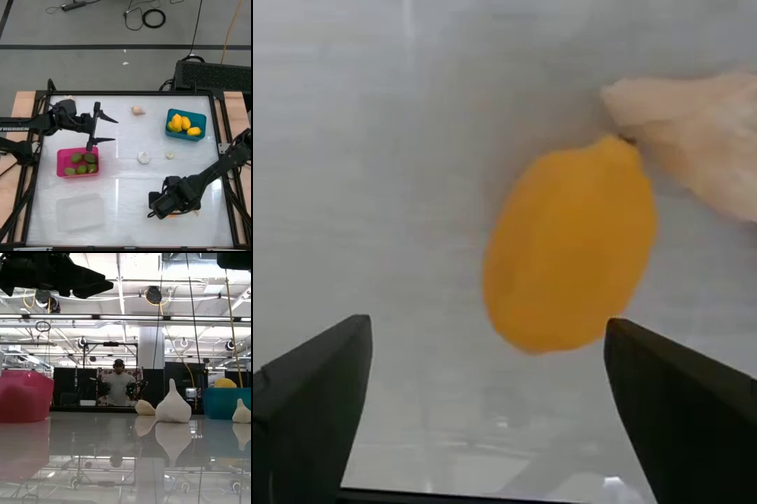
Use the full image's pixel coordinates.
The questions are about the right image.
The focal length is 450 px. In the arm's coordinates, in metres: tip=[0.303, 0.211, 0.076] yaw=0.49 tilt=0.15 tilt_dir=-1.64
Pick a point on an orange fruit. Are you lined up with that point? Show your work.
Orange fruit: at (572, 245)
Going straight down, the gripper lands at: (493, 253)
Gap right in the picture ≈ 0.022 m
Gap up in the picture ≈ 0.009 m
Picture right, in the arm's axes = (cos(yaw), sin(yaw)) = (cos(0.49), sin(0.49)) = (0.882, 0.471)
Picture up, in the arm's axes = (-sin(yaw), cos(yaw)) = (-0.471, 0.882)
Move = gap right × picture right + gap up × picture up = 0.022 × (0.882, 0.471) + 0.009 × (-0.471, 0.882) = (0.015, 0.018) m
Target = tip + move = (0.303, 0.211) + (0.015, 0.018) = (0.318, 0.229) m
Length of the move = √(0.015² + 0.018²) = 0.023 m
Lined up (within 0.02 m)? 0.023 ≥ 0.02, so no
